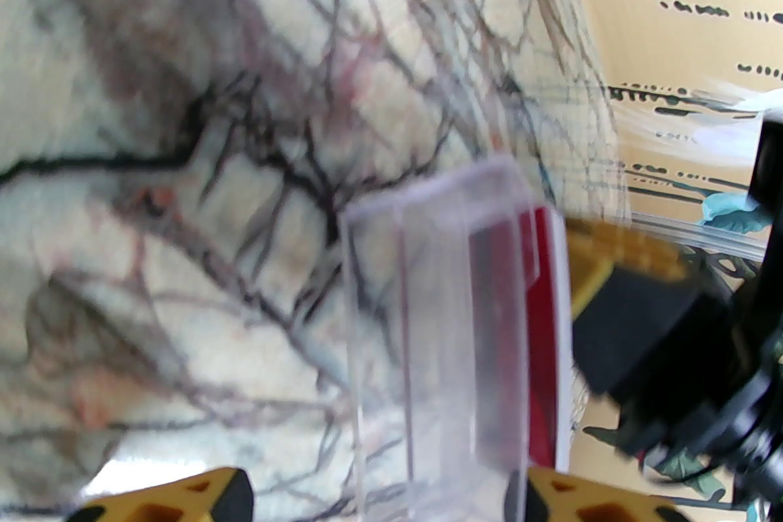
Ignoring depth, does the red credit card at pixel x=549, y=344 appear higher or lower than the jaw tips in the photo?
higher
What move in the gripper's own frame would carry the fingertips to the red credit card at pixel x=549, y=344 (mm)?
right 49 mm, up 19 mm and forward 21 mm
